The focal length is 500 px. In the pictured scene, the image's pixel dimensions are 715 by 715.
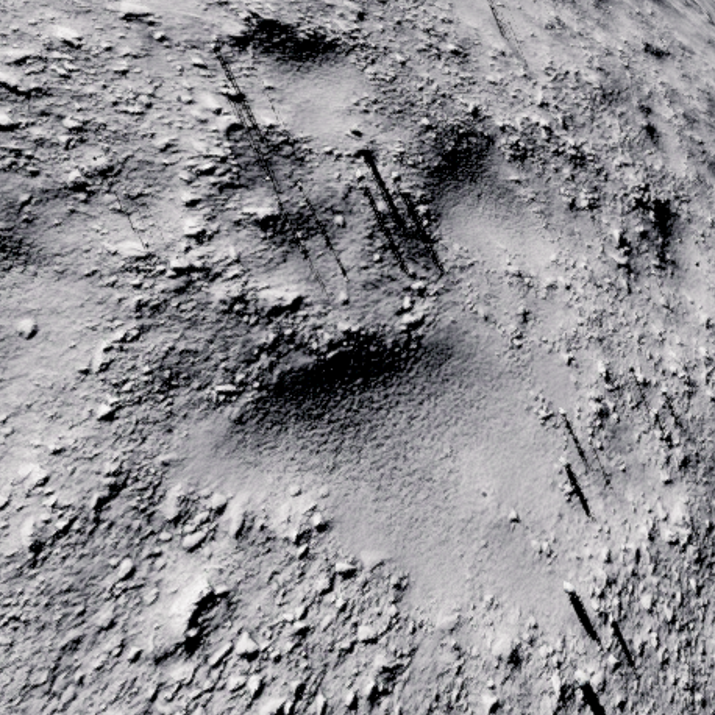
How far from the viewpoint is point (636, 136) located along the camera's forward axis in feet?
14.7

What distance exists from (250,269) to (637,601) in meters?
2.28

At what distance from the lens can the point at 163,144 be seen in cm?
214

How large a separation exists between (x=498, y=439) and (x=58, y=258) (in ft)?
6.13

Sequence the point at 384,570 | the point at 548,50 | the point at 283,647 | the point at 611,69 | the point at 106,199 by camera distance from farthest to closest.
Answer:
the point at 611,69 > the point at 548,50 > the point at 106,199 > the point at 384,570 > the point at 283,647

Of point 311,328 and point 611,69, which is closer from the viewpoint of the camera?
point 311,328

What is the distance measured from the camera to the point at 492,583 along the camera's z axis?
1.97m

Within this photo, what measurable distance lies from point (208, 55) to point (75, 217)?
3.75ft

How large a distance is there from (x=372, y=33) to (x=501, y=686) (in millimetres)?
3531

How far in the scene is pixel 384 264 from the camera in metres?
2.41

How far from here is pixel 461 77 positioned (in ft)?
11.1

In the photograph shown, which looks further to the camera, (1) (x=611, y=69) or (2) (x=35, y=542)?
(1) (x=611, y=69)

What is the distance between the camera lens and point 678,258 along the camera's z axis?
382 centimetres

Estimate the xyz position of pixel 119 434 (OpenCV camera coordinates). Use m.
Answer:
(-0.73, 0.24, 1.65)

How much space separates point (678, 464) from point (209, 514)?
101 inches

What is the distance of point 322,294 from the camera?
2183 millimetres

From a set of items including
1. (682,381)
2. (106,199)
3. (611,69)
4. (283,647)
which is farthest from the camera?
(611,69)

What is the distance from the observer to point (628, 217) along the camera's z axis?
3719mm

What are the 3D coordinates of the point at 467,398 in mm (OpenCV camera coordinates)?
(520, 189, 2289)

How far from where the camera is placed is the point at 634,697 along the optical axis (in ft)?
6.63

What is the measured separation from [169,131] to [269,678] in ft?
6.80

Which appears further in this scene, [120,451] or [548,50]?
[548,50]

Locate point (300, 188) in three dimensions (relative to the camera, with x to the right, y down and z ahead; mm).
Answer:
(-239, -746, 2197)
